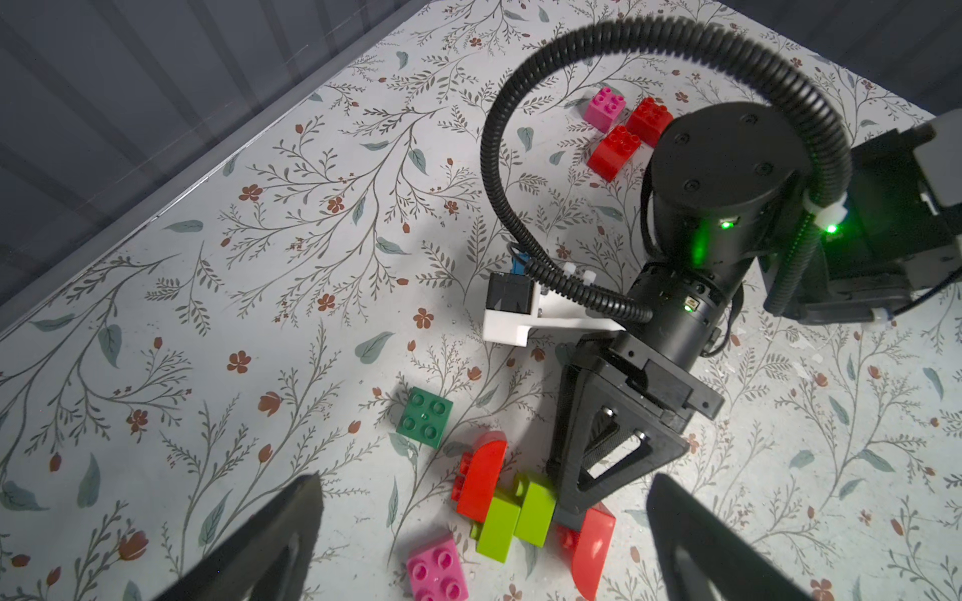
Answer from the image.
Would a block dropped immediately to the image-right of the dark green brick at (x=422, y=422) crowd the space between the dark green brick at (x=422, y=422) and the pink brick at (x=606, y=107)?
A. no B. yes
B
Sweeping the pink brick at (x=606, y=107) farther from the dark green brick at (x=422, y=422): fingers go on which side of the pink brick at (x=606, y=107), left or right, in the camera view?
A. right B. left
B
